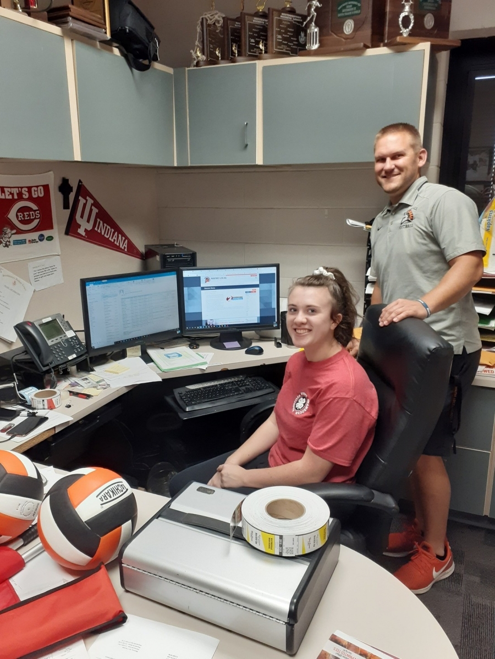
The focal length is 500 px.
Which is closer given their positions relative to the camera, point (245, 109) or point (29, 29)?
point (29, 29)

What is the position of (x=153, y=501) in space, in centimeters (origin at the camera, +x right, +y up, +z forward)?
(-23, -43, 123)

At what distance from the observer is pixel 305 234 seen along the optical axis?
9.36 feet

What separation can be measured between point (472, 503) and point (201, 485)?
1.67m

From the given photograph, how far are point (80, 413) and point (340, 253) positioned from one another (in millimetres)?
1676

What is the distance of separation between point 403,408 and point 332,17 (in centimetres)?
185

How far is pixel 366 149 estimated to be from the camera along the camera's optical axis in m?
2.29

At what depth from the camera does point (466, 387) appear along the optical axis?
6.58 feet

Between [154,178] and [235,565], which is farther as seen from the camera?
[154,178]

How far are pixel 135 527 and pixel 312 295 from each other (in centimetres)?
83

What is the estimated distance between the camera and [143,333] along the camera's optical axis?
239 cm

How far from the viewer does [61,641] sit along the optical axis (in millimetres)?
830

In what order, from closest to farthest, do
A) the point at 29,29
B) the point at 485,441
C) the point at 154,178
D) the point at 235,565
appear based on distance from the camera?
the point at 235,565 → the point at 29,29 → the point at 485,441 → the point at 154,178

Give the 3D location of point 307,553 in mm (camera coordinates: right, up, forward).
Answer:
(110, -411, 911)

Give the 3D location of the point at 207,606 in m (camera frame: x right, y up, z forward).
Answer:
(-0.07, -0.49, 0.87)

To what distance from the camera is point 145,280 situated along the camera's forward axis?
235 cm

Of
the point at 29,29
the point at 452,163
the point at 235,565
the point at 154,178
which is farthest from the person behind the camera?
the point at 154,178

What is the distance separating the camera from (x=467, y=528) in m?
2.33

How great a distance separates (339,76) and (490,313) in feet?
4.23

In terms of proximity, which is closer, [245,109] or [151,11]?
[245,109]

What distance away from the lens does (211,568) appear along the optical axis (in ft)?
2.90

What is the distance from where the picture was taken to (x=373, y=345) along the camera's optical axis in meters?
1.57

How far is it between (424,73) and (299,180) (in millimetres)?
869
